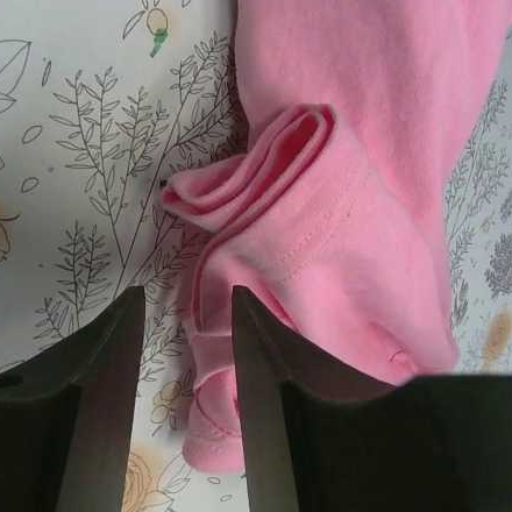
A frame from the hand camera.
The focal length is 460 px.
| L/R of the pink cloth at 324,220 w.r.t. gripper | right |
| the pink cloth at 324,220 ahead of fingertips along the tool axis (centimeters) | 1.0 |
